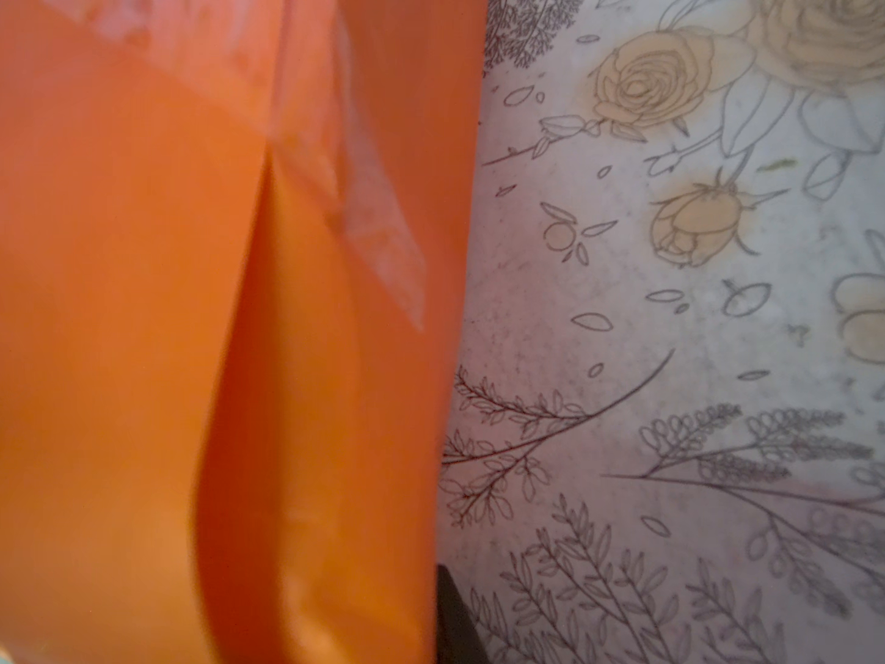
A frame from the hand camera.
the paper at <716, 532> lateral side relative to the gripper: Right.
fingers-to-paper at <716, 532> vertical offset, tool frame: Up by 1.9cm.
